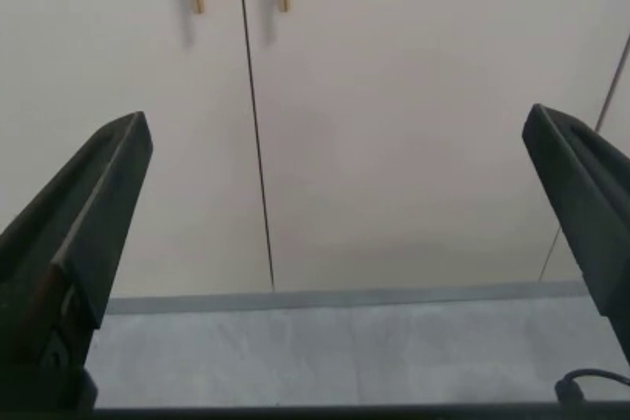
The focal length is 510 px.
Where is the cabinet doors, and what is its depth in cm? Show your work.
Position in the image: (258, 65)
Edge pixels: (254, 77), (612, 77)
Size in pixels = 612 − 254 = 358 px
True size ≈ 39.9 cm
Depth = focal length × true size / size in pixels = 510 × 39.9 / 358 = 56.8 cm
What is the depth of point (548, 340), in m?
0.80
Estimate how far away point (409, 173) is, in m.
0.63
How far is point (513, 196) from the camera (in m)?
0.66
